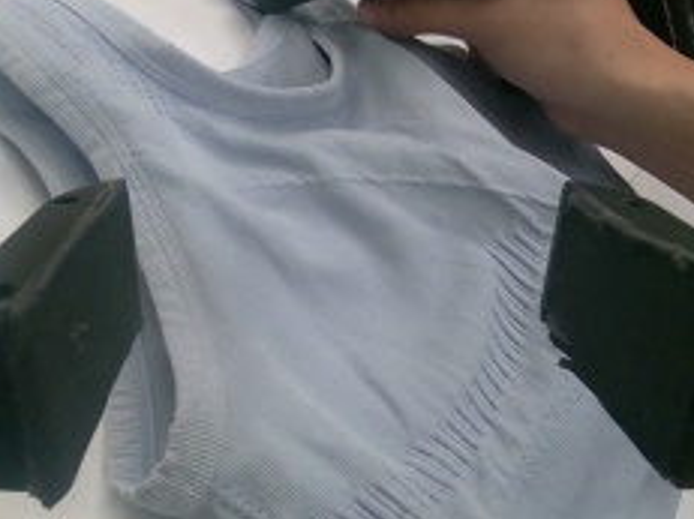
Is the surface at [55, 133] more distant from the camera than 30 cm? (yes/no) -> No.
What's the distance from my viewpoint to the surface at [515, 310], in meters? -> The distance from the camera to the surface at [515, 310] is 0.259 m.
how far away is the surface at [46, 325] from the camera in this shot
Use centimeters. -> The surface at [46, 325] is at a depth of 7.6 cm.
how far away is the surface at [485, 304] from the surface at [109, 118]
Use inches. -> A string stretched from the surface at [109, 118] to the surface at [485, 304] would measure 6.0 in.
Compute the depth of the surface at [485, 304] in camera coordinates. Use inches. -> In this image, the depth of the surface at [485, 304] is roughly 10.1 in.
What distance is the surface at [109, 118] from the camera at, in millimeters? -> The surface at [109, 118] appears at a camera distance of 210 mm.
